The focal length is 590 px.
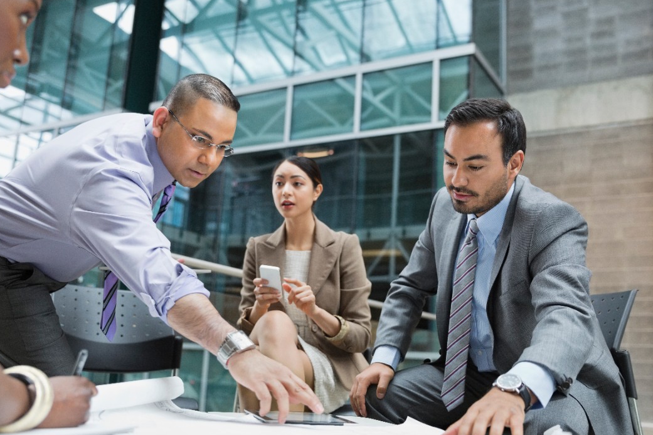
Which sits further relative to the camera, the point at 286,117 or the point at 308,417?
the point at 286,117

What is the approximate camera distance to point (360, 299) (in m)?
2.56

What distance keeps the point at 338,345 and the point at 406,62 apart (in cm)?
474

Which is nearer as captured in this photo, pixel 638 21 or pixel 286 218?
pixel 286 218

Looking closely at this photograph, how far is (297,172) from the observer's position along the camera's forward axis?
282cm

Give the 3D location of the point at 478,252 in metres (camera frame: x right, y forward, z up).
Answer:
(0.44, 1.69, -0.10)

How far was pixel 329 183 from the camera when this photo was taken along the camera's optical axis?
671 centimetres

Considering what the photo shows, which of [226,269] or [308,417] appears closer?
[308,417]

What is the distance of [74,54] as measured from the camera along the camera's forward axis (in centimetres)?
858

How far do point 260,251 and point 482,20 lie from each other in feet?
16.1

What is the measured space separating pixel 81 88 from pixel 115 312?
23.6 ft

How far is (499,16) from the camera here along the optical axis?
710cm

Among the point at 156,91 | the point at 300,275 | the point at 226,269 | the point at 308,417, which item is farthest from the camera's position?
the point at 156,91

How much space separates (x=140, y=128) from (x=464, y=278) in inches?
38.6

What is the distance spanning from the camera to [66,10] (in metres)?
8.70

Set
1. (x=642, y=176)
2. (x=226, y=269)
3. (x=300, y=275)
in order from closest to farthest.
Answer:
1. (x=300, y=275)
2. (x=226, y=269)
3. (x=642, y=176)

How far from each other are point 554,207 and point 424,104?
492 centimetres

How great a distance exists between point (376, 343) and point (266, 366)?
0.88 metres

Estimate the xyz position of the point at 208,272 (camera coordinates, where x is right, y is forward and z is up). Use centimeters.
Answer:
(-65, 328, -31)

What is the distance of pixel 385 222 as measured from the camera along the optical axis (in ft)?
20.6

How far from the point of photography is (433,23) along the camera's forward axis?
644 centimetres

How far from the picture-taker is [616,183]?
6239mm

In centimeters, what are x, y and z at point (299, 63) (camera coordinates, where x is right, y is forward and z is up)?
(-33, 726, 188)
